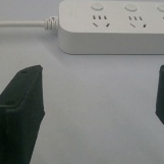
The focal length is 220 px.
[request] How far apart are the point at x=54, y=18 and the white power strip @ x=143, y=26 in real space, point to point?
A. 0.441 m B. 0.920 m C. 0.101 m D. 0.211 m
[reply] C. 0.101 m
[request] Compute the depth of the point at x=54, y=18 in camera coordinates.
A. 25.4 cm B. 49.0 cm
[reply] A. 25.4 cm
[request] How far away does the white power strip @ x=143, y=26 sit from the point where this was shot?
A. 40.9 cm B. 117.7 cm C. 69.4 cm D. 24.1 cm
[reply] D. 24.1 cm
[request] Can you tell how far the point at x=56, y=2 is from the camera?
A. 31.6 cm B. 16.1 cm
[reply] A. 31.6 cm
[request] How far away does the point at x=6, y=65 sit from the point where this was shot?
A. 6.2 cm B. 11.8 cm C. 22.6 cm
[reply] C. 22.6 cm
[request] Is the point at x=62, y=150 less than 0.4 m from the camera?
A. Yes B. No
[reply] A. Yes
